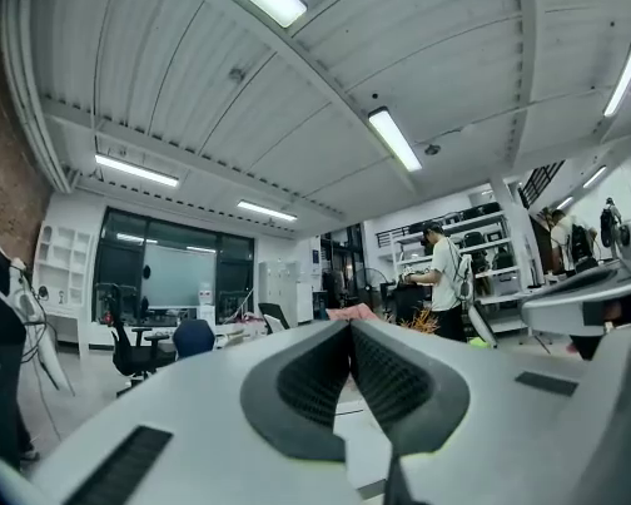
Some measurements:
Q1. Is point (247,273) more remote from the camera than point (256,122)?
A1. Yes.

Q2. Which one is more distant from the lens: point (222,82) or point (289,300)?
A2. Point (289,300).

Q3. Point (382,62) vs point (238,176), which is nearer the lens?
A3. Point (382,62).

